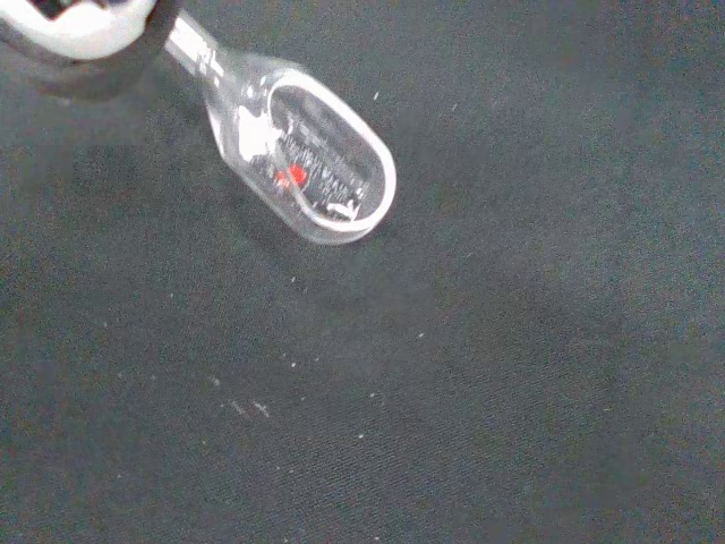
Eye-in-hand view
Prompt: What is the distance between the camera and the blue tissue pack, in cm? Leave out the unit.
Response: not in frame

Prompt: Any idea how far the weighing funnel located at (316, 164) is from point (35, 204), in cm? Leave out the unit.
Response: 8.1

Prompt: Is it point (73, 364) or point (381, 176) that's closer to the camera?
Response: point (73, 364)

